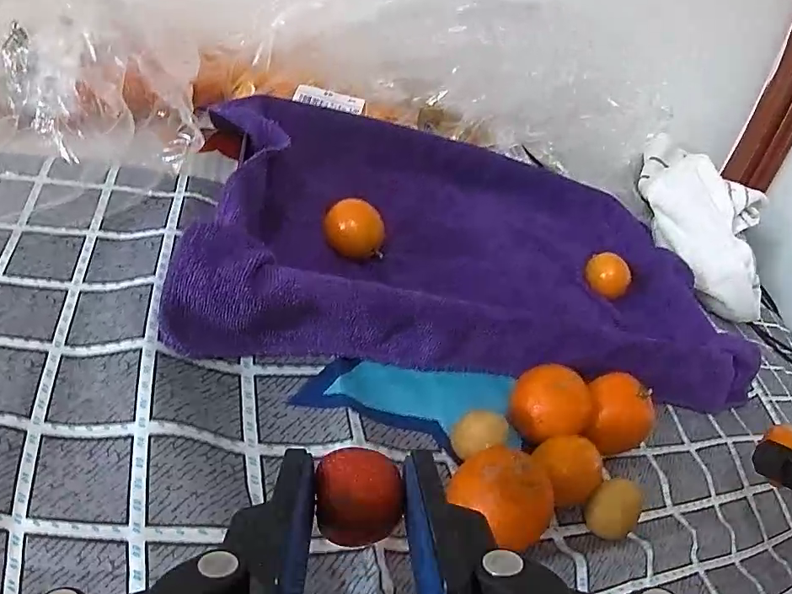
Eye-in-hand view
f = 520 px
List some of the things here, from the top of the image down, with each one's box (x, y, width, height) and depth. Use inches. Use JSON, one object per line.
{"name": "purple towel", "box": [160, 97, 599, 314], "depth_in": 12.8}
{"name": "white cloth", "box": [637, 133, 129, 189], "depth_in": 16.3}
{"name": "orange fruit", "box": [324, 198, 61, 62], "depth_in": 10.4}
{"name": "orange fruit", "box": [584, 252, 48, 48], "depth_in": 12.9}
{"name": "blue cloth", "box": [292, 359, 222, 96], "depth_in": 9.0}
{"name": "orange fruit", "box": [508, 364, 86, 80], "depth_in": 8.6}
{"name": "orange fruit", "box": [582, 372, 73, 84], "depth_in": 8.8}
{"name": "small yellow fruit", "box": [450, 410, 59, 50], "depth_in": 8.0}
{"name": "orange fruit", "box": [532, 435, 71, 72], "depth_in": 7.7}
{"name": "orange fruit", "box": [447, 446, 107, 105], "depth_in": 6.8}
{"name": "small yellow fruit", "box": [585, 479, 59, 61], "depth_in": 7.5}

